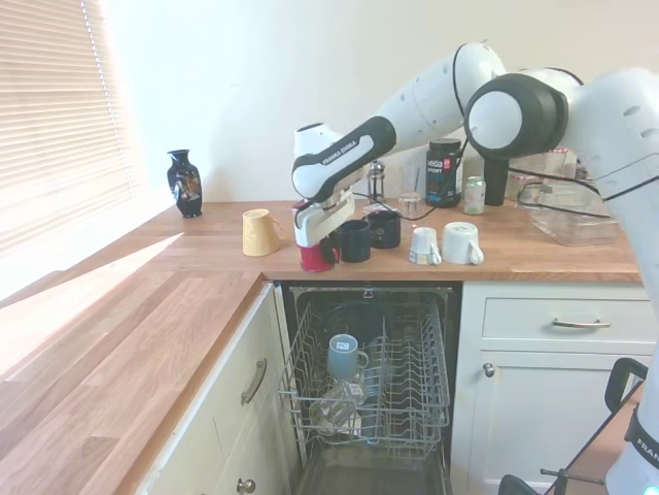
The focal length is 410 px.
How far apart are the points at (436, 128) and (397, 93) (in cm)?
8.8
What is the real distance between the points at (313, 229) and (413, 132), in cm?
35.7
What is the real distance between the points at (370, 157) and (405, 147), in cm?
6.0
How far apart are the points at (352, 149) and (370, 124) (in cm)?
5.3
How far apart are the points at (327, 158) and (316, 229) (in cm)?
23.9
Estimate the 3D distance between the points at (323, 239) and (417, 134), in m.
0.41
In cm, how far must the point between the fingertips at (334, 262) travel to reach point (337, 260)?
1.1
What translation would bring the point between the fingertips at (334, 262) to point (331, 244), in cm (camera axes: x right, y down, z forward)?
-0.8, -4.5, -4.1
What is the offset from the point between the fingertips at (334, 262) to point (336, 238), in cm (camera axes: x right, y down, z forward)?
0.5, -6.1, -2.8
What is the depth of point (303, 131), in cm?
87.1
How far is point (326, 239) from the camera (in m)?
1.00
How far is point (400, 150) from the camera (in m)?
0.69
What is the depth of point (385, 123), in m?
0.67
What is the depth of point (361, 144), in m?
0.69
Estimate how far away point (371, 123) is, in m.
0.67
